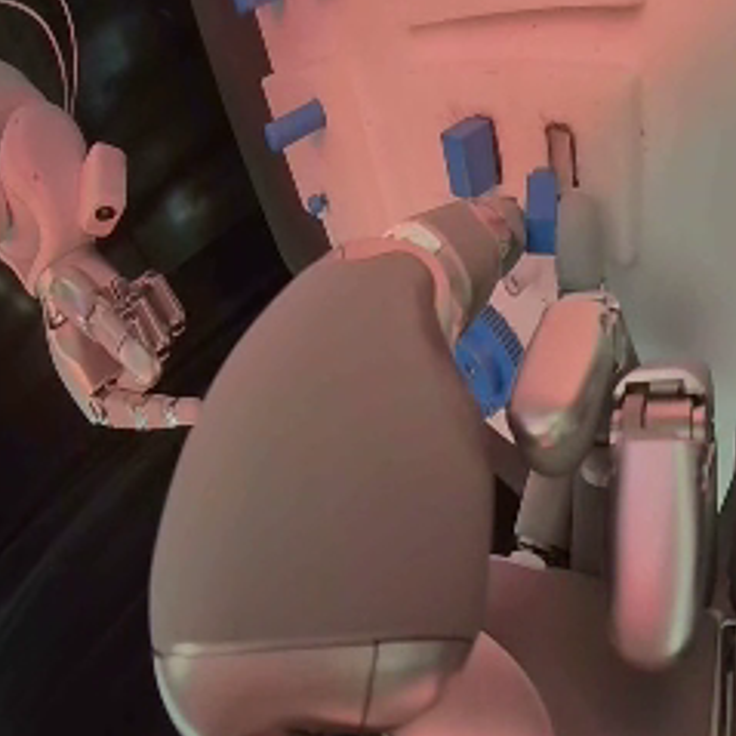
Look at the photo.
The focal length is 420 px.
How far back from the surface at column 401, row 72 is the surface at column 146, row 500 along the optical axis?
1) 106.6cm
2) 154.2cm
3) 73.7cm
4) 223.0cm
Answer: 3
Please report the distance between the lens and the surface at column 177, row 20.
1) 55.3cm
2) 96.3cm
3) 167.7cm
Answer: 2
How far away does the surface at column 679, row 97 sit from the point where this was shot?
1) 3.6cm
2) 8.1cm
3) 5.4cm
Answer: 2
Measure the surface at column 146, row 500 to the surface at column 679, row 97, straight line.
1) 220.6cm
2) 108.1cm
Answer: 2
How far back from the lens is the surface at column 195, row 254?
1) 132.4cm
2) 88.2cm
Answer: 1
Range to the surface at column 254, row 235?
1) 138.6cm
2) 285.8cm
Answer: 1
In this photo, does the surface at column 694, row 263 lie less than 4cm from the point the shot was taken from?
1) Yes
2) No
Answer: 2
